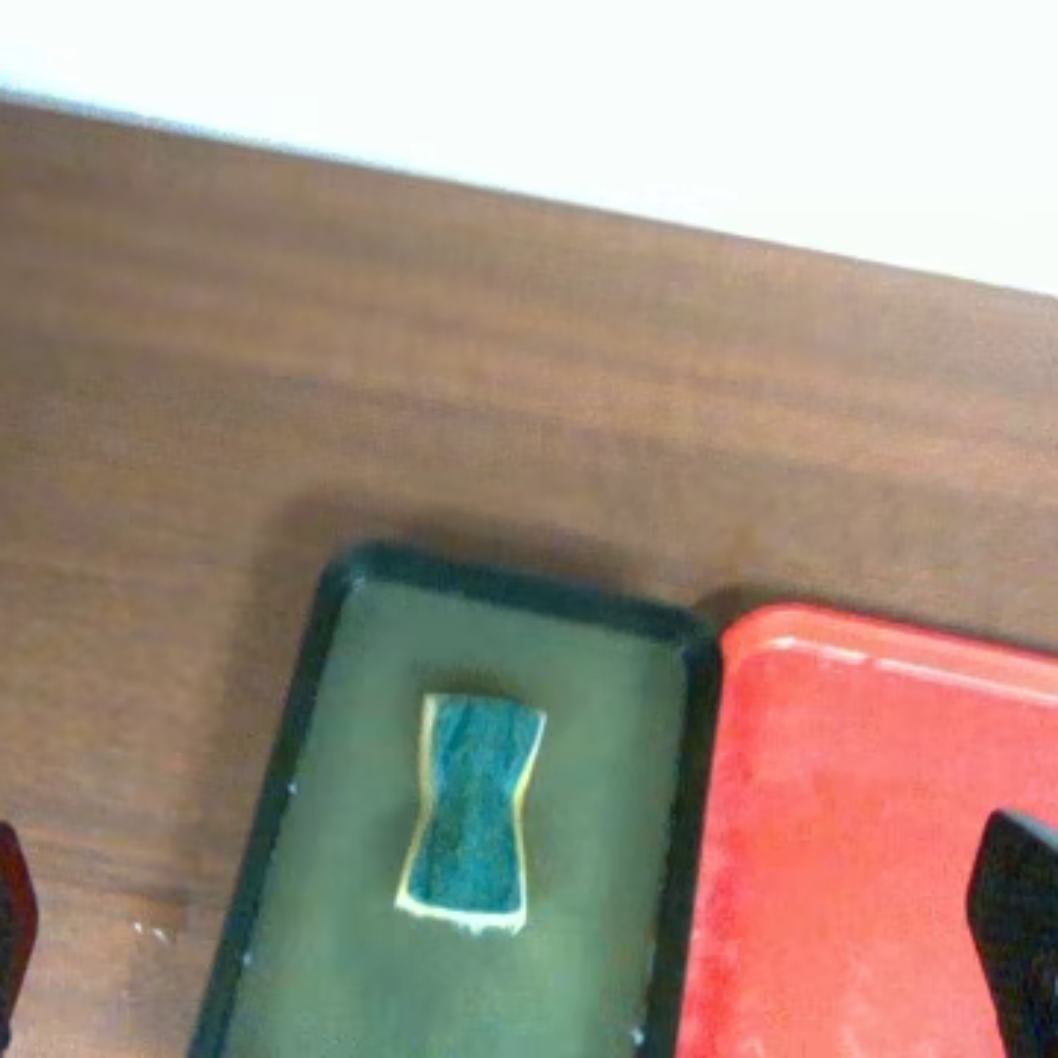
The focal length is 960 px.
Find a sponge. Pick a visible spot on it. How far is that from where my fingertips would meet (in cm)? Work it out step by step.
Where the fingertips would meet: pixel (498, 869), depth ≈ 9.5 cm
Sponge: pixel (483, 733), depth ≈ 42.0 cm
Forward = object depth - fingertip depth = 42.0 - 9.5 = 32.5 cm
Right of the fingertips ≈ -1.0 cm
Down from the fingertips ≈ 5.5 cm
Straight-line distance = √(forward² + right² + down²) = √(32.5² + (-1.0)² + 5.5²) = 33.0 cm
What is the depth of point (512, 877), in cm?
40.3
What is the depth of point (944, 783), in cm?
46.0
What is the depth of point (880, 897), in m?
0.439
